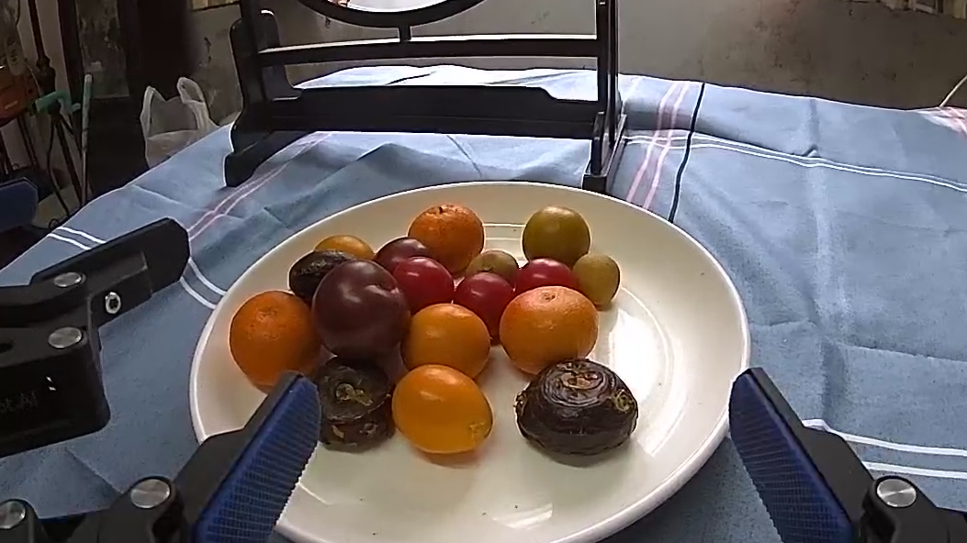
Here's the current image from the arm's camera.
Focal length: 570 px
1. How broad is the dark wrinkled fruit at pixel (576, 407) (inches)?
1.8
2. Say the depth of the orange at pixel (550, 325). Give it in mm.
234
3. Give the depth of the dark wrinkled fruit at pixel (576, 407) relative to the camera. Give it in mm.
201
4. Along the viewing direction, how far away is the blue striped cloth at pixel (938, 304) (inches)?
10.6
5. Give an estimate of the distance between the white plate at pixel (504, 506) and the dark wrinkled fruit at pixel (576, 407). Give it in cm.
4.6
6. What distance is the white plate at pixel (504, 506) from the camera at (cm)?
18.9
